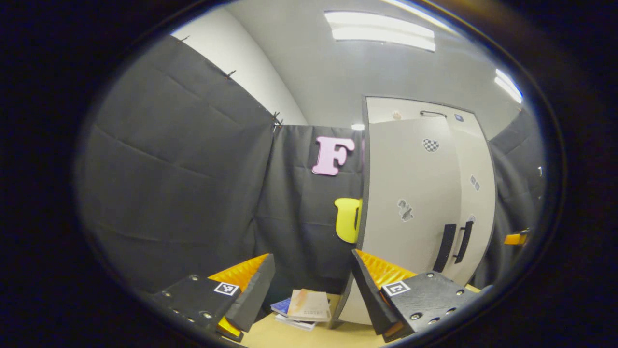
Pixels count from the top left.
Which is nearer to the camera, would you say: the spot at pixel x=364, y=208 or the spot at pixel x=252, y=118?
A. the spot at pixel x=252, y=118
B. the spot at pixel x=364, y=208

B.

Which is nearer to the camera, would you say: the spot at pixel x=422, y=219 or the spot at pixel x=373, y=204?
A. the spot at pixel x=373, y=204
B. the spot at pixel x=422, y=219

B.

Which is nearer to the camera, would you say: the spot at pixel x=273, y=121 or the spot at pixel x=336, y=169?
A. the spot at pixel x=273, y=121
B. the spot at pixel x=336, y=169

B.

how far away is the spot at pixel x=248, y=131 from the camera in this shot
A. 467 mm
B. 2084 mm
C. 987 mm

C.

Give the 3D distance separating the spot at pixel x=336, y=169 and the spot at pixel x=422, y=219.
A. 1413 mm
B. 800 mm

B.

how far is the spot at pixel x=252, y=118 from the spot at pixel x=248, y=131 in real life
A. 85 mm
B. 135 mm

B.

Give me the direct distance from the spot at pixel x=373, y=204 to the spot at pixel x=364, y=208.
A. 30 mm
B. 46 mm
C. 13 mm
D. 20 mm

A.

